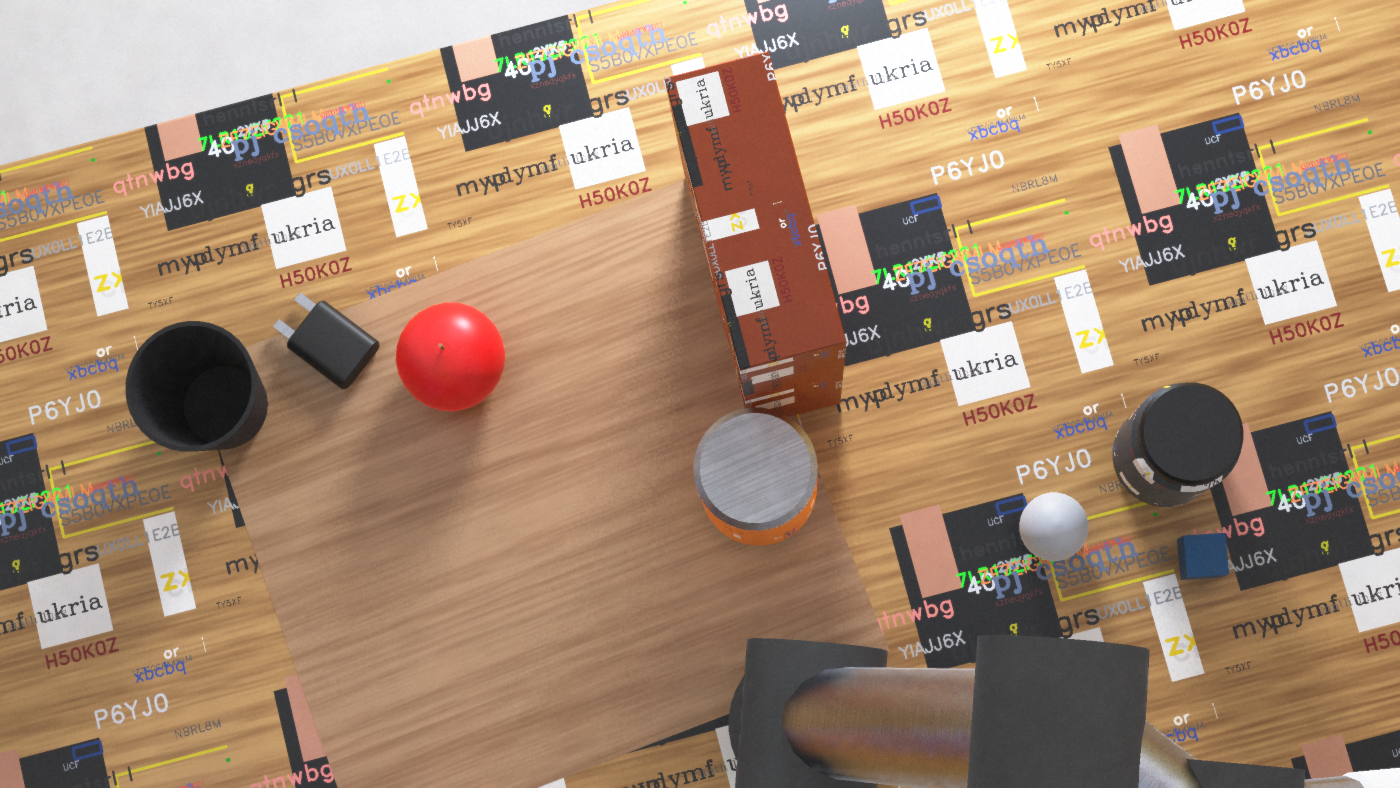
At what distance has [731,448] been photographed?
138.5cm

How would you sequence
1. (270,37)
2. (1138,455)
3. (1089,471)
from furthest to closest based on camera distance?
(270,37) > (1089,471) > (1138,455)

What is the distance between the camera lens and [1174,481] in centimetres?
137.2

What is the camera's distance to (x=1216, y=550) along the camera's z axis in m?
1.446

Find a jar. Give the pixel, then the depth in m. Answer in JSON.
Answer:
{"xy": [1178, 444], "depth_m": 1.370}

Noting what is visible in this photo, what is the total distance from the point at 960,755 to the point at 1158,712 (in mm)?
420

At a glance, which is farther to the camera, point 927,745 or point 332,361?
point 332,361

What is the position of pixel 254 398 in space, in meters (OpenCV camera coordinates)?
(-0.273, 0.003, 1.429)

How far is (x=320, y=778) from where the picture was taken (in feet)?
4.842

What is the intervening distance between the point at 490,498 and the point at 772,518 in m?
0.215

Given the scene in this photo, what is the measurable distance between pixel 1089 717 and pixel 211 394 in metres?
0.711

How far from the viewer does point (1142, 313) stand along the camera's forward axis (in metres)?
1.497

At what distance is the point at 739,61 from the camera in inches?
51.17

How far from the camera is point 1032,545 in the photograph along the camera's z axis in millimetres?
1447

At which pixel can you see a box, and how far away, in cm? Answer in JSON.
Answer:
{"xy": [758, 235], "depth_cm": 128.4}

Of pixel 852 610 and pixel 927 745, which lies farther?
pixel 852 610

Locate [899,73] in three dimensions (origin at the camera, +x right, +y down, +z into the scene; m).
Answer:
(0.131, -0.210, 1.528)

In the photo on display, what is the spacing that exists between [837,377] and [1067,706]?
1.338 feet

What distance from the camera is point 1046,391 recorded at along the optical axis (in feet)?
4.896
